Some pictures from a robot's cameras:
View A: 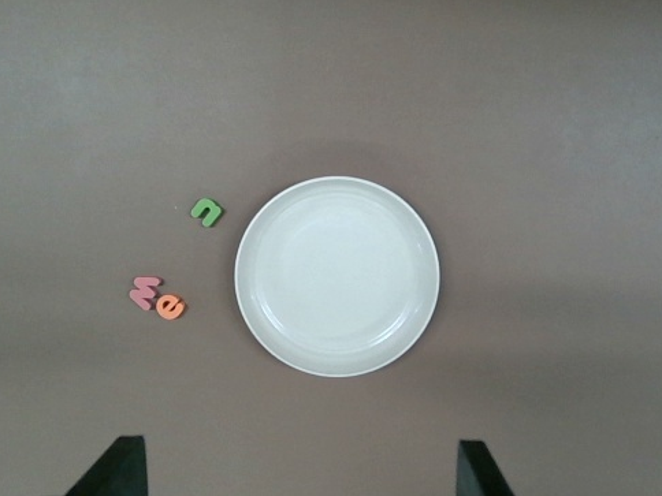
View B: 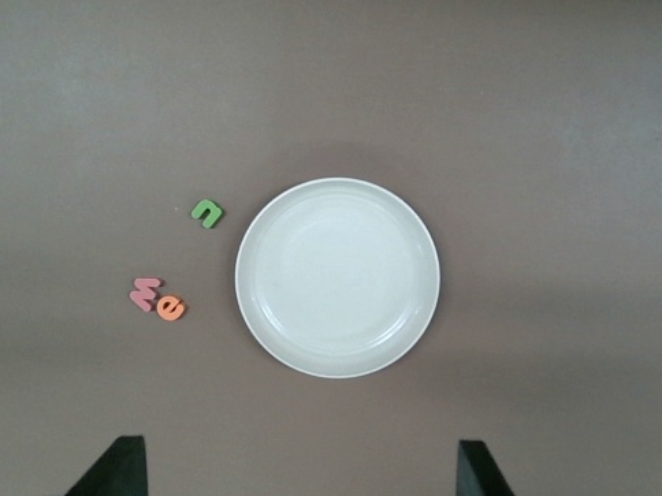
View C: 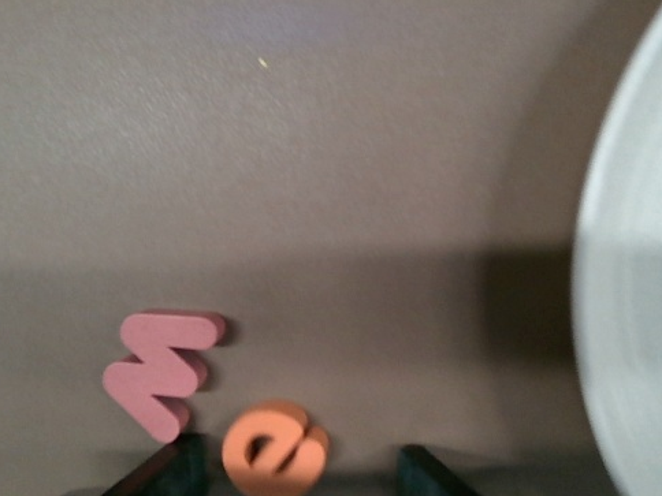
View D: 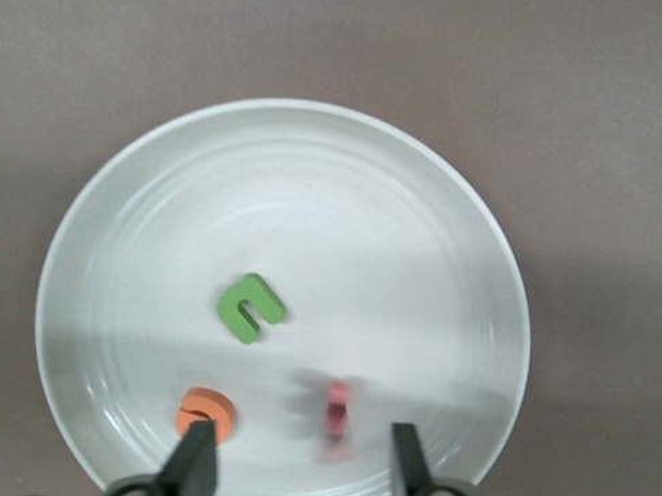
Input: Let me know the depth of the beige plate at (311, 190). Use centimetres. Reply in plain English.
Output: Roughly 21.7 centimetres from the viewpoint.
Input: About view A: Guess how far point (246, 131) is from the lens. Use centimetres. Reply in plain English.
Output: That's 51.9 centimetres.
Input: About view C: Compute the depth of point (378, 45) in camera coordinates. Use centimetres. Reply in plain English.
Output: Its depth is about 13.1 centimetres.
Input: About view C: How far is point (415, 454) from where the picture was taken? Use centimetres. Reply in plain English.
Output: Point (415, 454) sits about 13.3 centimetres away.
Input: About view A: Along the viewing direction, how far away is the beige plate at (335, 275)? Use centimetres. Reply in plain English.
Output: Somewhere near 53.1 centimetres.
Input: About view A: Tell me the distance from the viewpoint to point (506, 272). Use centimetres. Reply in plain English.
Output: 53.4 centimetres from the camera.
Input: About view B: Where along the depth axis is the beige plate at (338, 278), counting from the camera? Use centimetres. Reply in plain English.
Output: 53.1 centimetres or so.
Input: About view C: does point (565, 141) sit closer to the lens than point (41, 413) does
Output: yes
